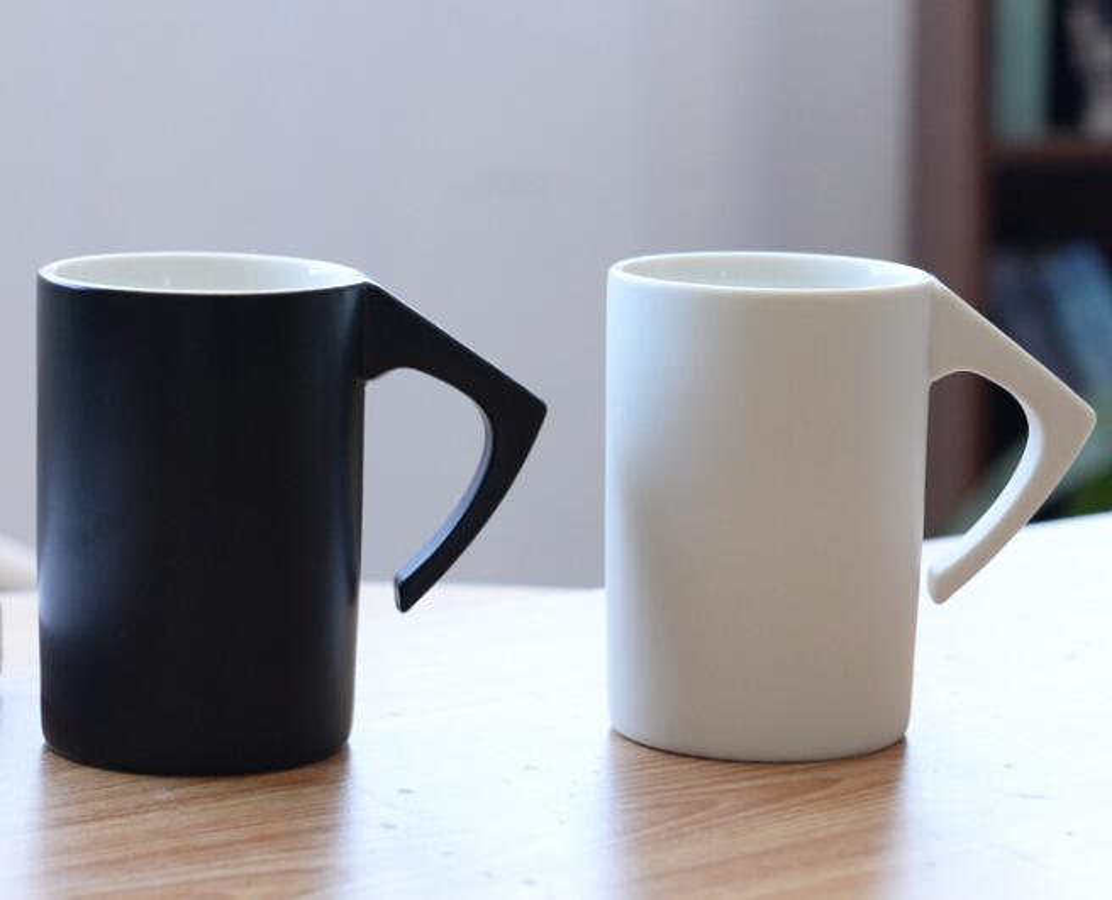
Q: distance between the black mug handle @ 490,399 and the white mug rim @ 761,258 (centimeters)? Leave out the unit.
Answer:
9.3
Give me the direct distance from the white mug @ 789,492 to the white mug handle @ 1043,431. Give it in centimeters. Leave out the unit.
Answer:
8.2
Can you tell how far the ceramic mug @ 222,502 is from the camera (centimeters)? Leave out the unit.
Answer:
69.8
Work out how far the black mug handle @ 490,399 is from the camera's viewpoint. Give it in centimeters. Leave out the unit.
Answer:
73.3
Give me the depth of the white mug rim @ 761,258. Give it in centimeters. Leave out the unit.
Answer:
78.1
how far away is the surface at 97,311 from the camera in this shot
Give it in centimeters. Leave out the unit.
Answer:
69.3
